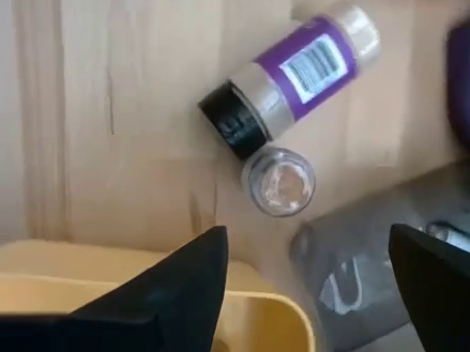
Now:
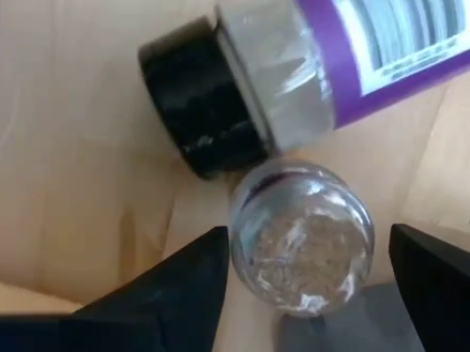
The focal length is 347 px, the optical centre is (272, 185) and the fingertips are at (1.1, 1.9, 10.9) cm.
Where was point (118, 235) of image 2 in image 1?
[188, 209]
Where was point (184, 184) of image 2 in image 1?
[221, 170]
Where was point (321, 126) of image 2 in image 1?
[288, 121]
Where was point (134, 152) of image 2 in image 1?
[191, 160]
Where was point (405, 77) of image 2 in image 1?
[320, 92]
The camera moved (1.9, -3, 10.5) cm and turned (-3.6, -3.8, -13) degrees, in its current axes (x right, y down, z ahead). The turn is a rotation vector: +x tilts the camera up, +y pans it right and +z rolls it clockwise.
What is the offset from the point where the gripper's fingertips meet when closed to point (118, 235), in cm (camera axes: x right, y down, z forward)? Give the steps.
In image 1: (188, 209)
Lens distortion: small
With the camera's turn undone = (188, 209) rotated by (3.6, 3.8, 13) degrees = (211, 171)
Shift in x = 211 - 118 = 93 px
Pixels from centre = 211 - 272 = -61 px
Depth = (focal length * move right - pixels from centre * move ahead) / shift = (347 * 1.9 - (-61) * 10.5) / 93 = (659.3 - (-640.5)) / 93 = 1299.8 / 93 = 14.0 cm
Right of the camera = (x - centre x) * depth / focal length = (118 - 272) * 14.0 / 347 = -6.2 cm
Down from the camera = (y - centre y) * depth / focal length = (235 - 185) * 14.0 / 347 = 2.0 cm
From the fingertips = (right, down, depth) - fingertips = (-6.2, 2.0, 14.0) - (1.1, 1.9, 10.9) = (-7.3, 0.1, 3.1) cm
Between the fingers? no
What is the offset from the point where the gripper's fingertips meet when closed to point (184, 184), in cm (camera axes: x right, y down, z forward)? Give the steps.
In image 1: (221, 170)
Lens distortion: small
With the camera's turn undone = (221, 170) rotated by (3.6, 3.8, 13) degrees = (251, 140)
Shift in x = 251 - 184 = 67 px
Pixels from centre = 251 - 272 = -21 px
Depth = (focal length * move right - pixels from centre * move ahead) / shift = (347 * 1.9 - (-21) * 10.5) / 67 = (659.3 - (-220.5)) / 67 = 879.8 / 67 = 13.1 cm
Right of the camera = (x - centre x) * depth / focal length = (184 - 272) * 13.1 / 347 = -3.3 cm
Down from the camera = (y - centre y) * depth / focal length = (184 - 185) * 13.1 / 347 = 0.0 cm
From the fingertips = (right, down, depth) - fingertips = (-3.3, 0.0, 13.1) - (1.1, 1.9, 10.9) = (-4.4, -1.9, 2.2) cm
Between the fingers? no
